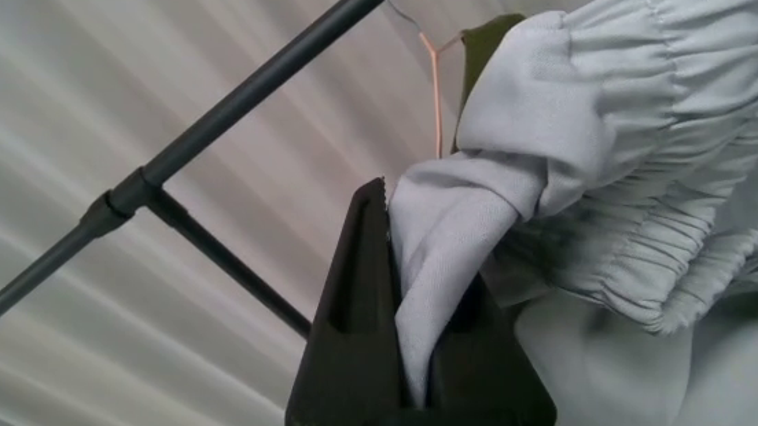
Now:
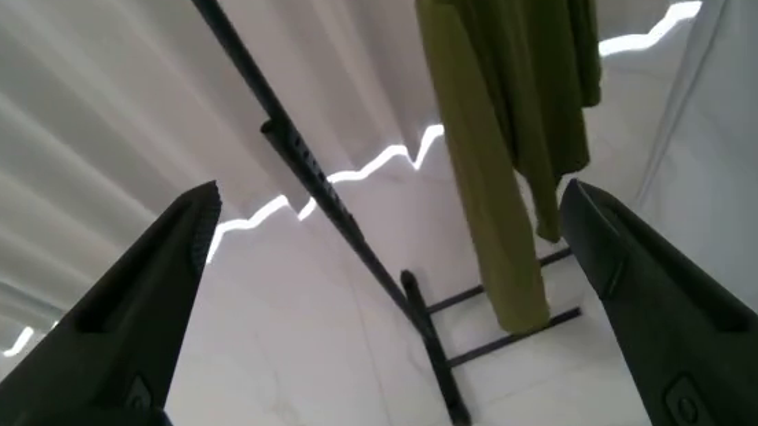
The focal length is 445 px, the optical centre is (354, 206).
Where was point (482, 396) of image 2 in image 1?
out of view
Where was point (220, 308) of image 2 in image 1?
out of view
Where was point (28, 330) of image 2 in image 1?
out of view
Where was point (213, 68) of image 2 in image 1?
[313, 282]
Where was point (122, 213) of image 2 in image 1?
[250, 418]
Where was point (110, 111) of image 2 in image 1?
[233, 333]
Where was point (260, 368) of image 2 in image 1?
out of view
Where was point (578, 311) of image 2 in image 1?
out of view
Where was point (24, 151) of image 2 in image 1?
[168, 378]
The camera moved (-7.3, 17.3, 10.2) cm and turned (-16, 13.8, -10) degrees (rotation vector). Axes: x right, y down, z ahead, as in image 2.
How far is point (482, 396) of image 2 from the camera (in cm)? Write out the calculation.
In image 1: out of view, so can't triangulate
Depth: about 97.9 cm
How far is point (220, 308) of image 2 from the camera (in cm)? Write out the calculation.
In image 1: out of view, so can't triangulate
Depth: about 141.6 cm
